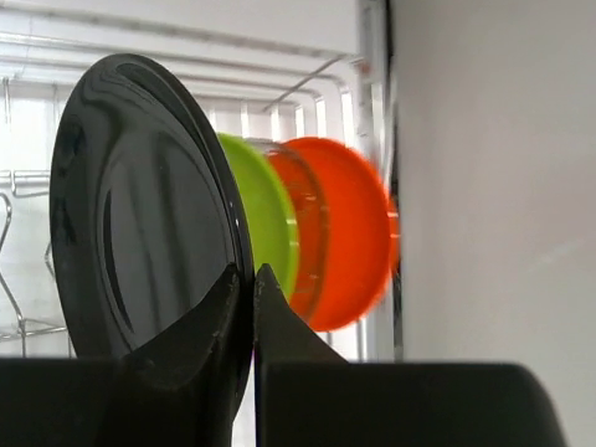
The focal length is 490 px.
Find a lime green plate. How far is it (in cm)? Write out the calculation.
Location: (267, 204)
Edges: (248, 144), (290, 295)
Size in the image = sqrt((290 - 248)^2 + (295 - 144)^2) = 157 px
Physical size ≈ 9.8 cm
Distance = focal length * physical size / size in the image = 490 * 9.8 / 157 = 30.6 cm
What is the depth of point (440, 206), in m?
0.554
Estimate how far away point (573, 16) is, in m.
0.420
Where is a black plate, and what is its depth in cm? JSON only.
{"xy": [147, 214], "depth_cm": 19.0}
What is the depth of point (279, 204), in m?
0.297
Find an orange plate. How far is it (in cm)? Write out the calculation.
Location: (359, 245)
Edges: (332, 140), (356, 320)
Size in the image = sqrt((356 - 332)^2 + (320 - 140)^2) = 182 px
Physical size ≈ 13.3 cm
Distance = focal length * physical size / size in the image = 490 * 13.3 / 182 = 35.8 cm
